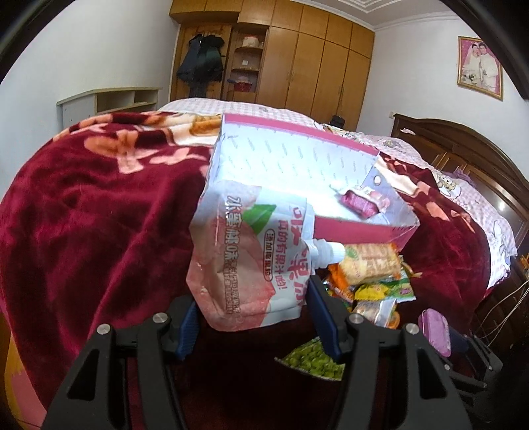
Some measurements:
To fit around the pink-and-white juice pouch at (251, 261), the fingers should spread 62 mm.
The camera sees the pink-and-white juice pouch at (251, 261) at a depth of 95 mm.
